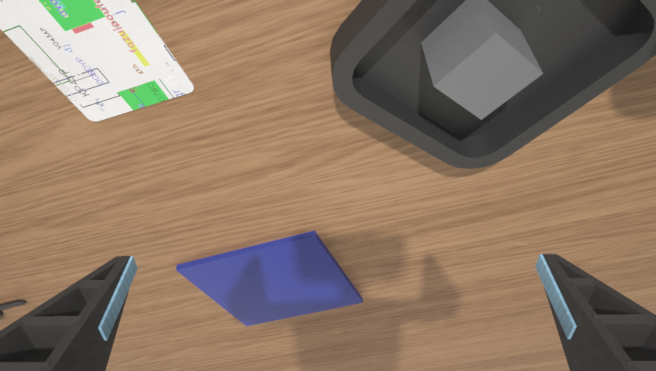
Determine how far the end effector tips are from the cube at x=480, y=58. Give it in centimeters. 9.7cm.
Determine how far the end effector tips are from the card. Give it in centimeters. 14.4cm.
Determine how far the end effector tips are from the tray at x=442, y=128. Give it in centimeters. 13.6cm.
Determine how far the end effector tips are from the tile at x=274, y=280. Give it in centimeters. 23.1cm.
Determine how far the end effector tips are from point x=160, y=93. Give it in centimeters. 13.7cm.
